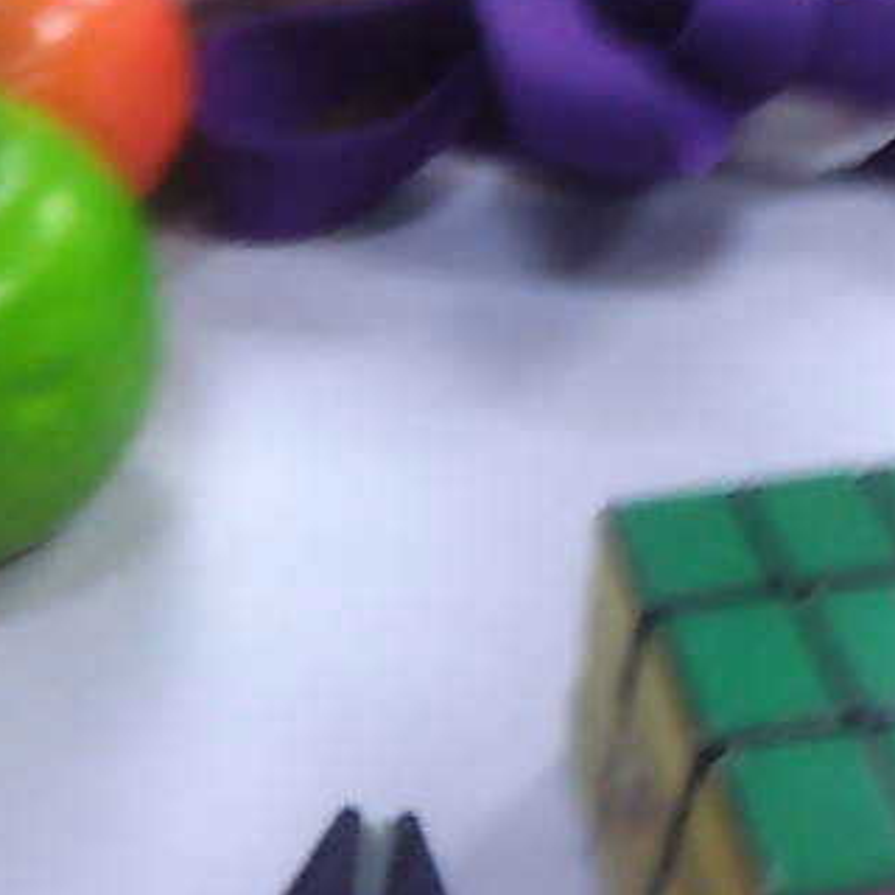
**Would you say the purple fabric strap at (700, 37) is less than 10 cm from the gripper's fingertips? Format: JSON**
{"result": false}

